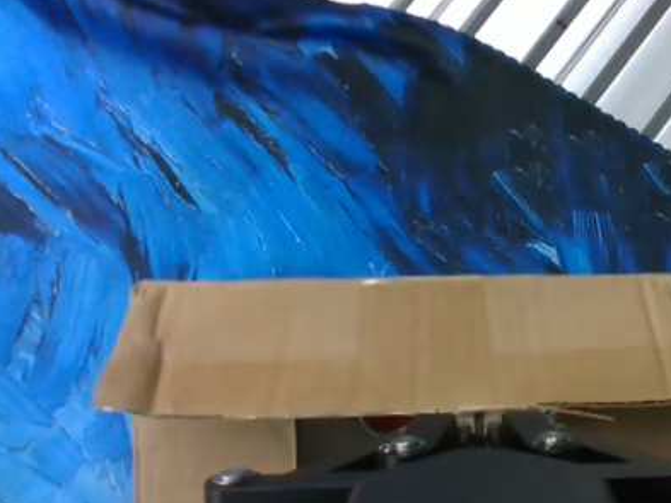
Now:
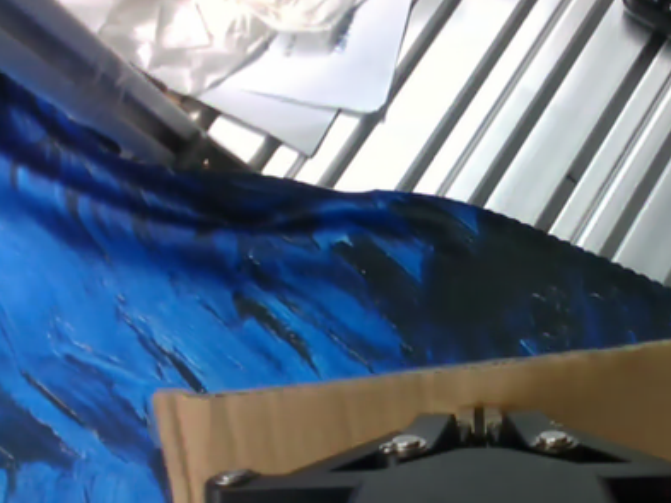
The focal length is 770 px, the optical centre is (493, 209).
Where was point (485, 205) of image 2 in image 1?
[475, 35]
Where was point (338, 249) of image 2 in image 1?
[322, 60]
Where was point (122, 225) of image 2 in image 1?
[107, 10]
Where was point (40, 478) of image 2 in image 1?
[13, 249]
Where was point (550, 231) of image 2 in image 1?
[536, 69]
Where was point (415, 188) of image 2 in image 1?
[408, 8]
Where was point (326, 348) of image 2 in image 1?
[304, 159]
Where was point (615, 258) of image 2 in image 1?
[597, 103]
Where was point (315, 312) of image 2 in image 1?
[294, 122]
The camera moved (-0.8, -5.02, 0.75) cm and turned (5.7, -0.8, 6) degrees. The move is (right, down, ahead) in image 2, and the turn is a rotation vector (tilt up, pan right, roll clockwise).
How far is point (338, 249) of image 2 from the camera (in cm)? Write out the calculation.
Same point in image 1: (322, 60)
Lens distortion: small
Without the rotation = (322, 60) rotated by (-5.7, 0.8, -6) degrees = (325, 156)
Parallax in y = 156 − 249 = -93 px
Pixels from centre = 156 − 209 = -53 px
Depth = (focal length × move down − pixels from centre × move ahead) ÷ parallax = (770 × (-5.02) − (-53) × 0.75) ÷ (-93) = (-3865.4 − (-39.75)) ÷ (-93) = -3825.65 ÷ (-93) = 41.1 cm
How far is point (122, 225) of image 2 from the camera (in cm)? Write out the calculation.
Same point in image 1: (107, 10)
Lens distortion: small
Without the rotation = (107, 10) rotated by (-5.7, 0.8, -6) degrees = (113, 130)
Parallax in y = 130 − 225 = -95 px
Pixels from centre = 130 − 209 = -79 px
Depth = (focal length × move down − pixels from centre × move ahead) ÷ parallax = (770 × (-5.02) − (-79) × 0.75) ÷ (-95) = (-3865.4 − (-59.25)) ÷ (-95) = -3806.15 ÷ (-95) = 40.1 cm
